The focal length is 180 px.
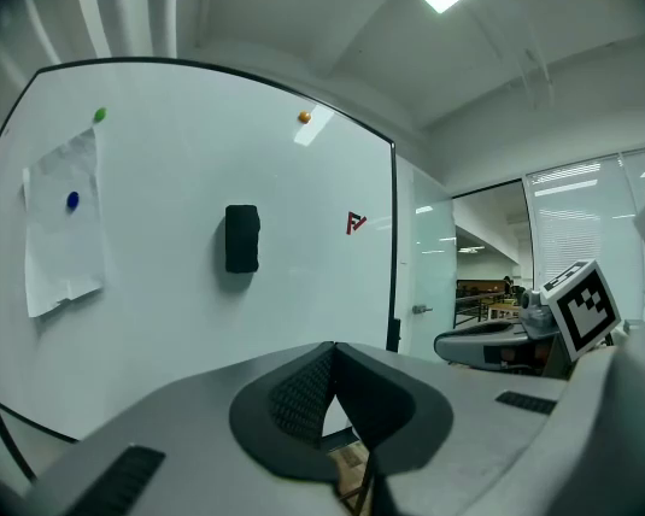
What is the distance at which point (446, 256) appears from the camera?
76.51 inches

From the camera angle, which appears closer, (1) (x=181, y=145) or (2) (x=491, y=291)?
(1) (x=181, y=145)

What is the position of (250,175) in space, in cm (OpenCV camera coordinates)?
(-14.2, -16.0, 32.5)

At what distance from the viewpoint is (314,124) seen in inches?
15.44

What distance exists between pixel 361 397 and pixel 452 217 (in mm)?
2718

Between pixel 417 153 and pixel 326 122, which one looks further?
pixel 417 153

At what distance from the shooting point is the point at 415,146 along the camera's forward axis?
2079mm

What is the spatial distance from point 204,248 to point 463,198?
2.844 meters

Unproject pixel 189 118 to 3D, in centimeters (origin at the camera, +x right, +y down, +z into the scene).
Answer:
(-26.9, -27.3, 26.5)

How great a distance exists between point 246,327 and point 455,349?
1.054 ft

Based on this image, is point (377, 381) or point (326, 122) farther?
point (326, 122)

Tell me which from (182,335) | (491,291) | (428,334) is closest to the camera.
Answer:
(182,335)

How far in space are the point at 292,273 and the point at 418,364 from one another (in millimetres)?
305

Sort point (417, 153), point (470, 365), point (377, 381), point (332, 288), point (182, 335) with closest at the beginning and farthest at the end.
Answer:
point (377, 381) → point (470, 365) → point (182, 335) → point (332, 288) → point (417, 153)

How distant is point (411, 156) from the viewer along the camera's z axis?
2.028m

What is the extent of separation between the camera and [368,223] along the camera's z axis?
45.6 cm

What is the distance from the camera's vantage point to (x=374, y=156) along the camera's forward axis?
0.483 meters

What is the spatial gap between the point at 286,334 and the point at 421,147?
114.43 inches

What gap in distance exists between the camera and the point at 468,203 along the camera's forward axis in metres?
2.054

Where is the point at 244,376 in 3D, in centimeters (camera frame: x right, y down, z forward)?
(-3.4, 5.1, 6.8)

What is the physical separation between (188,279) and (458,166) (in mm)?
2851

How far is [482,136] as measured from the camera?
149.9 centimetres

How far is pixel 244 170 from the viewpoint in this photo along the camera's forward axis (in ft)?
1.050
